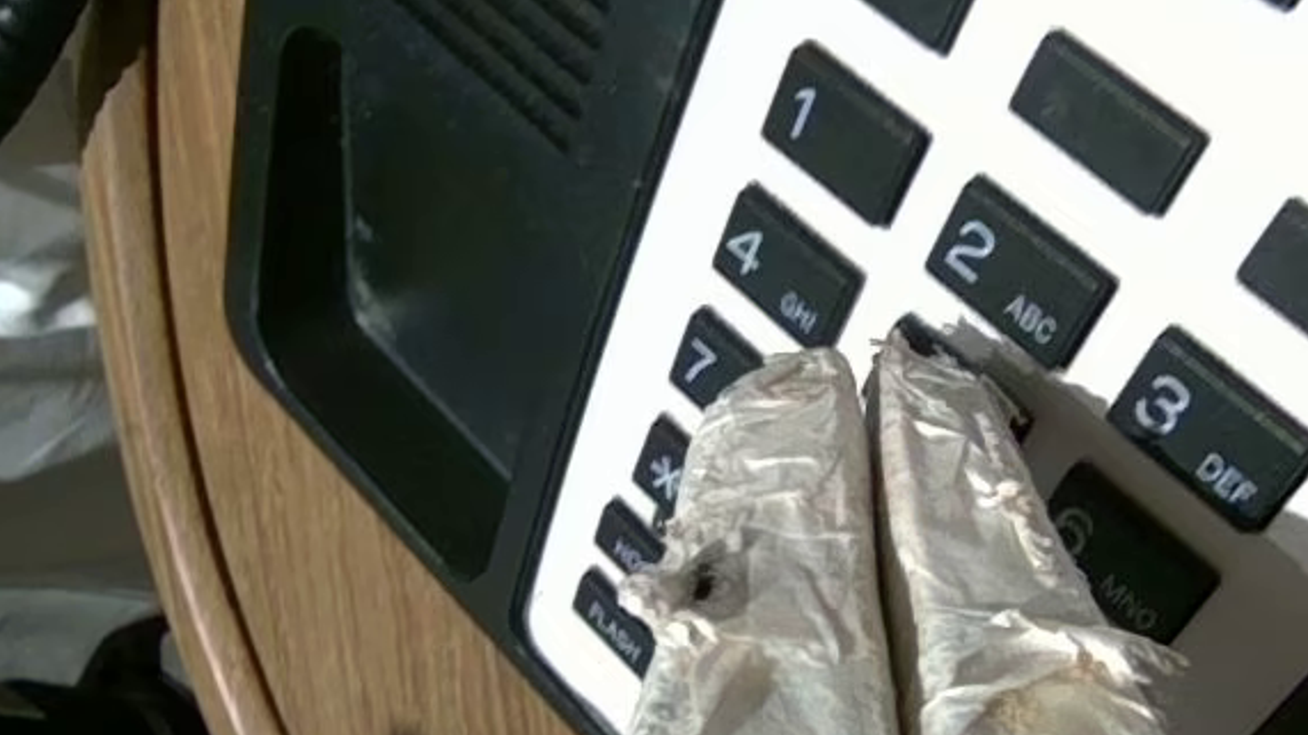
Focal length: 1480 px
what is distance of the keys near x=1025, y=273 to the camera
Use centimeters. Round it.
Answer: 12cm.
